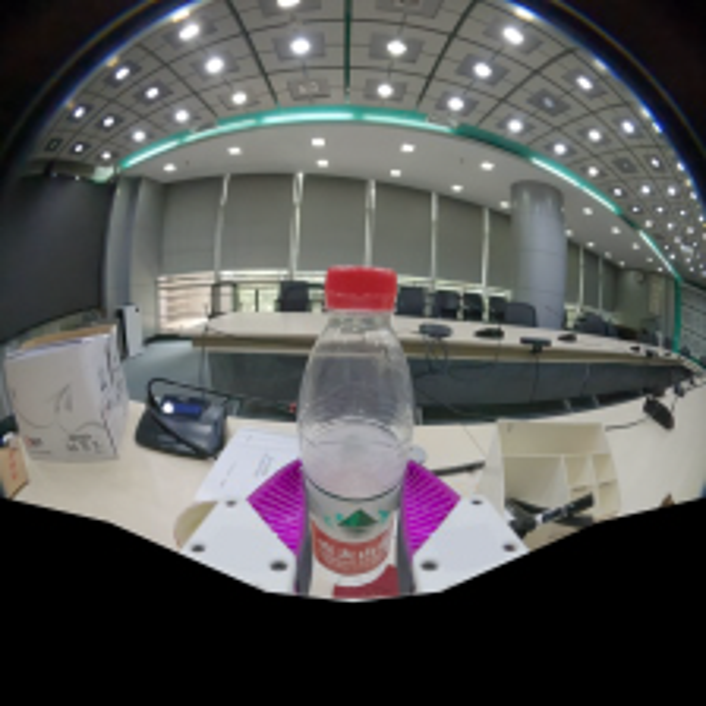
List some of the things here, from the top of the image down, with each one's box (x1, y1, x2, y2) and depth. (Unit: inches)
- black office chair: [274, 281, 312, 312]; 167.9 in
- black office chair: [208, 281, 240, 318]; 168.2 in
- black office chair: [397, 287, 425, 318]; 179.5 in
- black office chair: [432, 290, 460, 318]; 192.4 in
- black office chair: [463, 293, 485, 321]; 199.6 in
- black office chair: [489, 296, 507, 321]; 199.3 in
- black office chair: [504, 303, 536, 328]; 108.1 in
- beige plastic desk organizer: [479, 419, 621, 520]; 11.1 in
- white paper sheet: [195, 429, 299, 501]; 16.0 in

